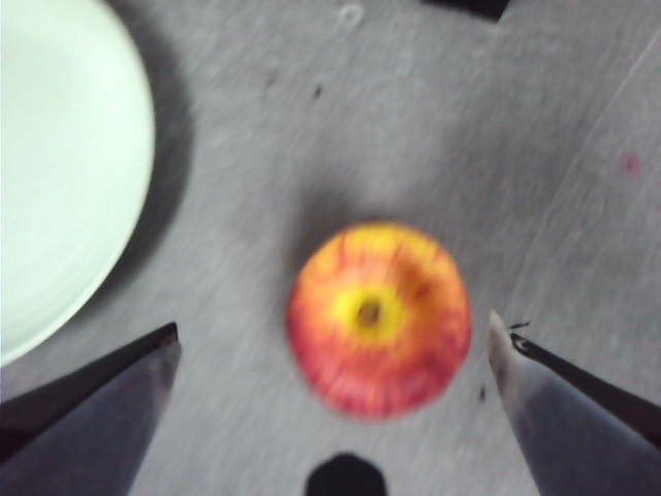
Say how far the tool tip is from the plate at pixel (x=76, y=97).

~19 cm

